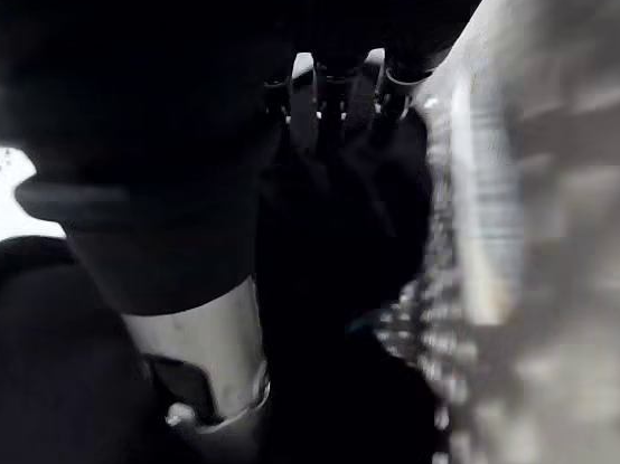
The spot at (76,181) lies at roughly 5.1 cm from the camera.
The spot at (510,254) lies at roughly 10.7 cm from the camera.
The spot at (90,259) lies at roughly 6.1 cm from the camera.
The spot at (578,447) lies at roughly 8.3 cm from the camera.
The spot at (437,32) lies at roughly 7.2 cm from the camera.
The spot at (564,347) lies at roughly 8.8 cm from the camera.
The range from the camera to the spot at (118,198) is 5.0 cm.
